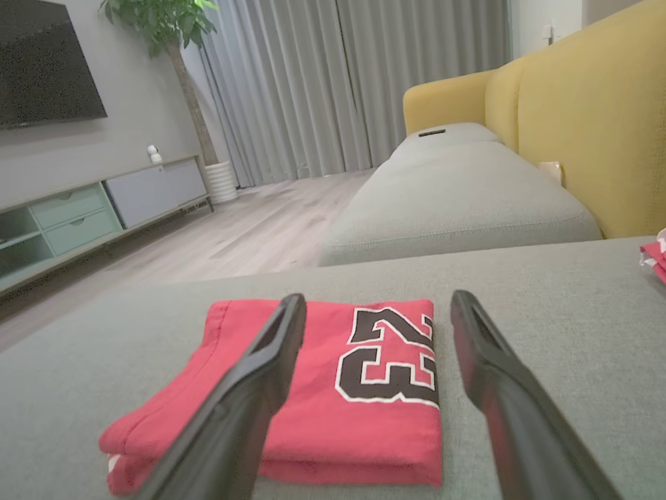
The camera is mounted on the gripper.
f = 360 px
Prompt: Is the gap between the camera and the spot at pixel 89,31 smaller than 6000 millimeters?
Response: yes

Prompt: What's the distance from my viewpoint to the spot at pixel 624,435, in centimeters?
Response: around 17.3 centimeters

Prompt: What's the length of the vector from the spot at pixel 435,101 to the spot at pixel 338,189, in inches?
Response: around 40.6 inches

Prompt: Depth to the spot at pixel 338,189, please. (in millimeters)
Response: around 3122 millimeters

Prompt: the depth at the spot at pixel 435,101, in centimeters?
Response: around 270.1 centimeters

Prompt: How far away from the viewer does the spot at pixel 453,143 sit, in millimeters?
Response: around 1577 millimeters

